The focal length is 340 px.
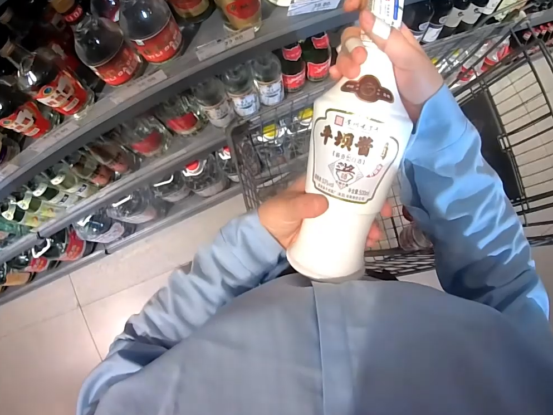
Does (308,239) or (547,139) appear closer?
(308,239)

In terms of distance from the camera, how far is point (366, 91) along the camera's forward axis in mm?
246

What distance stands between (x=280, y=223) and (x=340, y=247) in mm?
62

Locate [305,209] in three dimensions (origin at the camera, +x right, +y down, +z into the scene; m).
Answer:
(0.024, 0.001, 0.277)

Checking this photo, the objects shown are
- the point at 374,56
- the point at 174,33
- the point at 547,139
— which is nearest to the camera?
the point at 374,56

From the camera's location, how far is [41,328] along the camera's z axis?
1.388 metres

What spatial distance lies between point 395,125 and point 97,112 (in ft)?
1.668

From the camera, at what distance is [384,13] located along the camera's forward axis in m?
0.232

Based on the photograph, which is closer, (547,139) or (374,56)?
(374,56)

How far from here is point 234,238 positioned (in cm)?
34.5

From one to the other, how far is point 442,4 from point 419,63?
664 mm

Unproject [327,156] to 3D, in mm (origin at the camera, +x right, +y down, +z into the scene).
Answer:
(40, -39, 264)

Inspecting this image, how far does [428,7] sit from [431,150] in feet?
2.010

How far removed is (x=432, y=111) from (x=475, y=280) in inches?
6.89

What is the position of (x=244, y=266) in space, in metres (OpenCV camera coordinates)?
(-0.033, 0.061, 0.346)

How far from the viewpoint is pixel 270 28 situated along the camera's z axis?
52.7 cm

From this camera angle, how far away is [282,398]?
0.198m

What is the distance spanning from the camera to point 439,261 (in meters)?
0.340

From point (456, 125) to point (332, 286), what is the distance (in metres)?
0.175

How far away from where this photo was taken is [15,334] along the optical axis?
1.422 m

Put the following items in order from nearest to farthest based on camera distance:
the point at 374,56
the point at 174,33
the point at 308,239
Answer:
the point at 374,56 → the point at 308,239 → the point at 174,33

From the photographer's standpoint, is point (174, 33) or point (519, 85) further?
point (519, 85)

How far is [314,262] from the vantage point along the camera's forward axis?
11.77 inches
